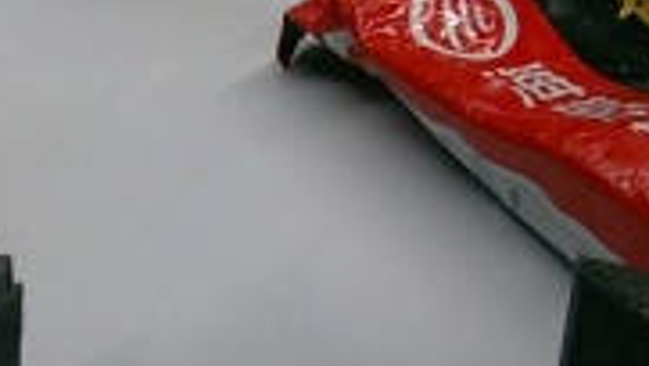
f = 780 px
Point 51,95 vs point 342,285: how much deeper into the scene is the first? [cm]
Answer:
5.3
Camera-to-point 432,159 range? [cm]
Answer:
20.3
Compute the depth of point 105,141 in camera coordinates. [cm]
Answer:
20.8
